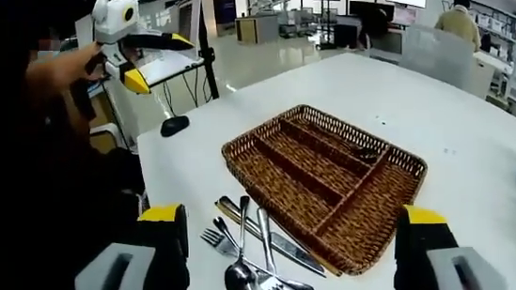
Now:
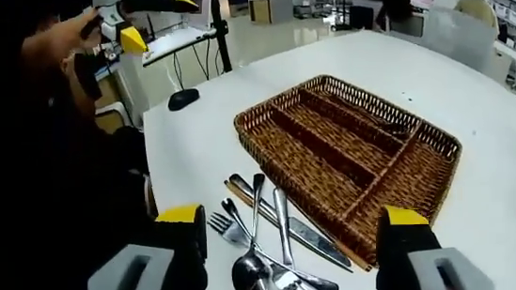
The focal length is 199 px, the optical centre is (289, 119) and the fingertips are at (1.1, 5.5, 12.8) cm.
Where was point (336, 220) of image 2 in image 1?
[308, 234]
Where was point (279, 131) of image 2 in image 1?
[262, 158]
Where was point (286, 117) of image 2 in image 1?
[267, 146]
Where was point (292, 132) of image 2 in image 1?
[273, 159]
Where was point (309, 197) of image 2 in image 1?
[286, 215]
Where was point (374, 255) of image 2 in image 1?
[342, 262]
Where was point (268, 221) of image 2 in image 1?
[253, 235]
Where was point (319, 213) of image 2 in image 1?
[294, 228]
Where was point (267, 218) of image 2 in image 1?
[252, 233]
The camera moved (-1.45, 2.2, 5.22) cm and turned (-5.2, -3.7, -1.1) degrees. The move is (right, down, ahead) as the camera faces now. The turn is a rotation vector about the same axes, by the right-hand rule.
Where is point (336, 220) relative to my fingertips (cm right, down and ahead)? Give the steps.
Match in image 1: (308, 234)
Lens distortion: too large to triangulate
Estimated depth ≈ 20.2 cm
Right of the camera ≈ 5.4 cm
Down from the camera ≈ 11.6 cm
Offset = (right, down, depth) - fingertips = (5.4, 11.6, 20.2) - (1.1, 5.5, 12.8) = (4.3, 6.1, 7.4) cm
Would the fingertips close on that exact spot? no
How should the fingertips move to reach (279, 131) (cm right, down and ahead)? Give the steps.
Match in image 1: (262, 158)
Lens distortion: small
Without the rotation = (262, 158) rotated by (5.2, 3.7, 1.1) degrees = (275, 139)
Parallax in y = 139 - 131 = 8 px, too small to triangulate
Estimated depth ≈ 39.0 cm
Right of the camera = (x - centre x) · depth / focal length = (279 - 289) · 39.0 / 199 = -2.0 cm
Down from the camera = (y - centre y) · depth / focal length = (131 - 119) · 39.0 / 199 = 2.4 cm
Offset = (right, down, depth) - fingertips = (-2.0, 2.4, 39.0) - (1.1, 5.5, 12.8) = (-3.1, -3.1, 26.2) cm
Would the fingertips close on that exact spot? no
